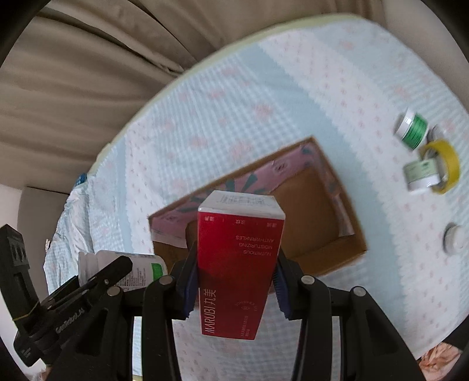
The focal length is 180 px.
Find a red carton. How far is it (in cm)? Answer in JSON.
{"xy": [240, 226], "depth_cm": 8.7}
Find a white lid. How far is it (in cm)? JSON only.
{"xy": [261, 209], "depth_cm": 8.9}
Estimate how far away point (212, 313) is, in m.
0.100
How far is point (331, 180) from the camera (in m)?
0.208
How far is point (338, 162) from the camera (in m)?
0.277
